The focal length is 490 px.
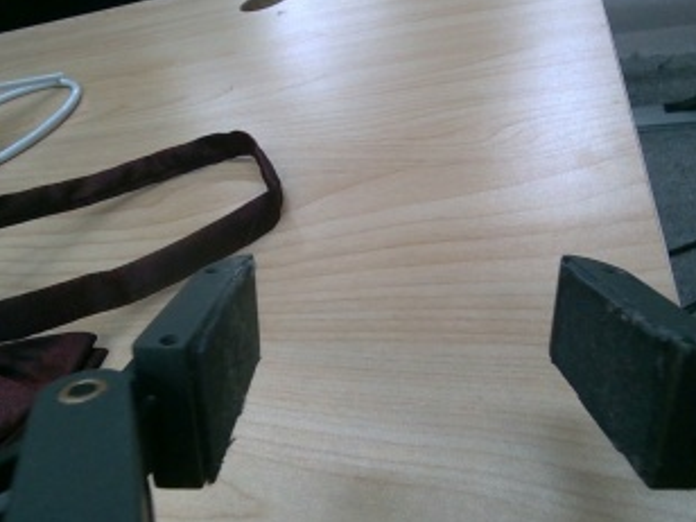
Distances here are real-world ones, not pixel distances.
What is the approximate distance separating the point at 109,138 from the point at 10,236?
3.32 inches

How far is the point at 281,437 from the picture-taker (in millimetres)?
136

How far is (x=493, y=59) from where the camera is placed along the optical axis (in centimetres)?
24.4

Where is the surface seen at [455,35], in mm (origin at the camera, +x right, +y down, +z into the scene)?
(61, -127, 274)

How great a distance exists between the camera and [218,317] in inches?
3.15

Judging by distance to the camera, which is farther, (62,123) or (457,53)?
(62,123)

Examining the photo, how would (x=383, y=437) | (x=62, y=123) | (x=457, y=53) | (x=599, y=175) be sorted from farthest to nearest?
(x=62, y=123)
(x=457, y=53)
(x=599, y=175)
(x=383, y=437)

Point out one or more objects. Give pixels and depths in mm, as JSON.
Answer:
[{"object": "strap", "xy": [127, 281], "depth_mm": 192}]

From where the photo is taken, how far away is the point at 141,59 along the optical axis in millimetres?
400

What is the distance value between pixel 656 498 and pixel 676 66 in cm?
166.4

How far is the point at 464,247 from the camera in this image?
0.539 ft

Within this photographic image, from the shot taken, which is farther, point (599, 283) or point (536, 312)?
point (536, 312)

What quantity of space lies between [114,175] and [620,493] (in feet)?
0.81

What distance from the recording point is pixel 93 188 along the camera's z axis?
24.9cm

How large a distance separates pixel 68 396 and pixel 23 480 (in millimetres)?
16

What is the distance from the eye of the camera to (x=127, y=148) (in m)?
0.29

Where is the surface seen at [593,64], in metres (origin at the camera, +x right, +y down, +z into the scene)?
(0.111, -0.089, 0.217)

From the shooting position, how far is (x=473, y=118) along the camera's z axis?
21.3 centimetres
